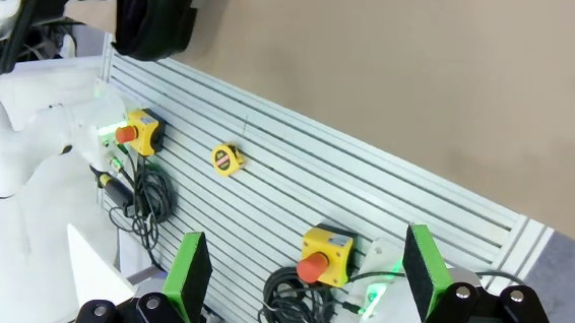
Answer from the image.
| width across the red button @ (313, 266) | 49 millimeters |
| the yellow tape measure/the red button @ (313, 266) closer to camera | the red button |
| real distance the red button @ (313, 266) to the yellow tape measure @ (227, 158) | 267 millimeters |
